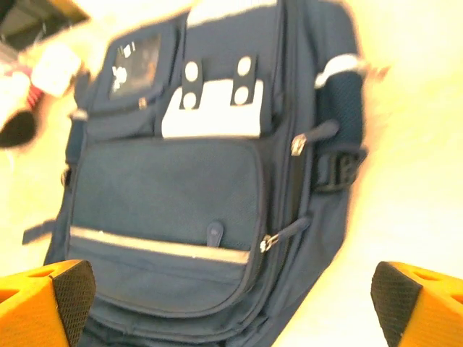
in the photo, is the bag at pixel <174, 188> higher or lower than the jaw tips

higher

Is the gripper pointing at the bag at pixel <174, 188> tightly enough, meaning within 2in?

nope

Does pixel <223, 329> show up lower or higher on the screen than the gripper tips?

lower

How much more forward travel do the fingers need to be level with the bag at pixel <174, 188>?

approx. 6in

